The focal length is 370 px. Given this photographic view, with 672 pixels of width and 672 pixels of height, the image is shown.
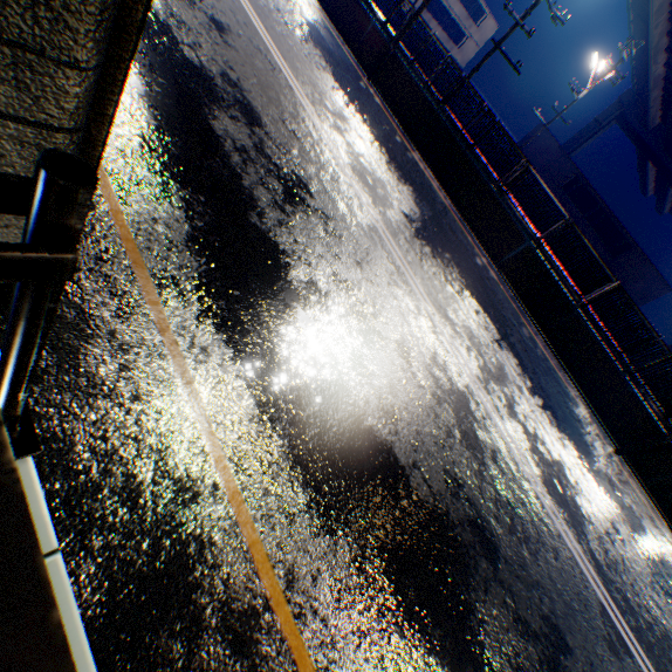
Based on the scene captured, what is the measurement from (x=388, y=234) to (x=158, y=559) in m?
7.63

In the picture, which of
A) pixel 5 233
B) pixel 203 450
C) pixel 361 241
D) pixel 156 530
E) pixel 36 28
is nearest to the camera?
pixel 36 28

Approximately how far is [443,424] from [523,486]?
7.34 ft

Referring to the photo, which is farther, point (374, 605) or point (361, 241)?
point (361, 241)

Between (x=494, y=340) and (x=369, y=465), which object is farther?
(x=494, y=340)

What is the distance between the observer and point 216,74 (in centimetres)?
721

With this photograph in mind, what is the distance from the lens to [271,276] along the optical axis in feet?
16.9

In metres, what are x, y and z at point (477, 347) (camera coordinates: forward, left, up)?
(8.73, -3.28, -0.27)

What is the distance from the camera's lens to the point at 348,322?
19.0 feet

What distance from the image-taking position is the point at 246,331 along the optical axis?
434 cm

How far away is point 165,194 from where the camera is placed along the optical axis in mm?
4654

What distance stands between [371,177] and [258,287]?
6504mm

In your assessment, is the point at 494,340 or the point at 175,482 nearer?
the point at 175,482

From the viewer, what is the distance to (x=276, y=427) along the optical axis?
3.92 meters

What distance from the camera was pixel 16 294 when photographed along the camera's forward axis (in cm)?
84

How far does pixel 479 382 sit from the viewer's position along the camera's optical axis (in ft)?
25.7

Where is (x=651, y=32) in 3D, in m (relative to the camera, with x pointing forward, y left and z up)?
(30.35, -24.59, 23.60)

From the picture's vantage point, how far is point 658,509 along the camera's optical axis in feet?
37.5

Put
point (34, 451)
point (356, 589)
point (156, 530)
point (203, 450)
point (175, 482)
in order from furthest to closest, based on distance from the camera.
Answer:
point (356, 589)
point (203, 450)
point (175, 482)
point (156, 530)
point (34, 451)

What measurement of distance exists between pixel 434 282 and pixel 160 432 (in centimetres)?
739

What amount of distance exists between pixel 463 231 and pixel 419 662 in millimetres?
12567

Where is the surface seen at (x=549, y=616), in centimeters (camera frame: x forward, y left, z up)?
(527, -308, -405)

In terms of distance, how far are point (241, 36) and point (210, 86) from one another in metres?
3.41
